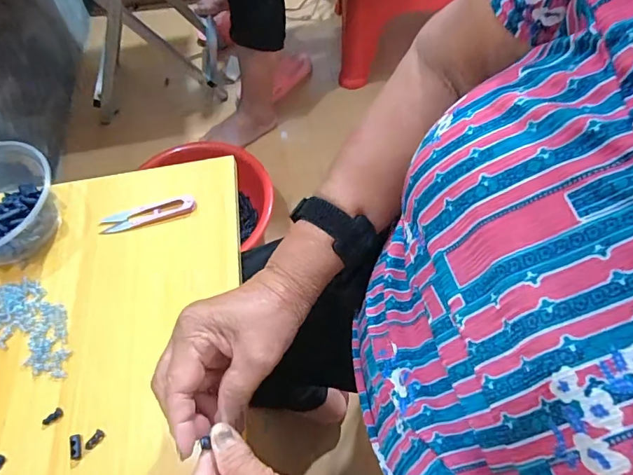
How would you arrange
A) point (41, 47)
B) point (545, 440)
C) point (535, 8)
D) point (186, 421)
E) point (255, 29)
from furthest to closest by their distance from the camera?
point (41, 47), point (255, 29), point (186, 421), point (535, 8), point (545, 440)

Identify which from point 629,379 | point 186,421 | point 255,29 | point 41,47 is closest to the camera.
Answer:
point 629,379

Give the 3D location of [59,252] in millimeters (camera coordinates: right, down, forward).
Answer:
(-265, 16, 461)

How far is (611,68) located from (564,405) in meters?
0.131

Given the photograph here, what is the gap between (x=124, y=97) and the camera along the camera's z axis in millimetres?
1154

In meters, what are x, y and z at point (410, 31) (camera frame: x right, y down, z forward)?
(0.235, -0.514, 1.130)

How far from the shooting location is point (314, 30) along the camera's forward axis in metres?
1.329

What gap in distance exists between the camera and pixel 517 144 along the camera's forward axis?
0.202 m

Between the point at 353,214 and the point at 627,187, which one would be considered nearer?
the point at 627,187

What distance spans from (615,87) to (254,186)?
3.010ft

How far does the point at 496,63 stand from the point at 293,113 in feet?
3.189

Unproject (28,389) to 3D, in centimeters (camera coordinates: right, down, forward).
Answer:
(-25.4, 13.4, 39.3)

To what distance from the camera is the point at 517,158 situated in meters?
0.199

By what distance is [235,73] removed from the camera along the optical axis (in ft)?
4.259

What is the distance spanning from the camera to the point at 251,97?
1170mm

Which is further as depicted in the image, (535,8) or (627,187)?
(535,8)

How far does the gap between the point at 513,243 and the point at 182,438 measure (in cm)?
23.6

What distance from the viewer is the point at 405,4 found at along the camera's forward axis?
42.05 inches

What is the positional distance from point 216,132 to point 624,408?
3.463ft

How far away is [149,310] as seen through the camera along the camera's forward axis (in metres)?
0.433

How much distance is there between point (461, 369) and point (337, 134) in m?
1.035

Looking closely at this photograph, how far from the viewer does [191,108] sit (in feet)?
4.012

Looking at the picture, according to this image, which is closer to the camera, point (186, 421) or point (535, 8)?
point (535, 8)
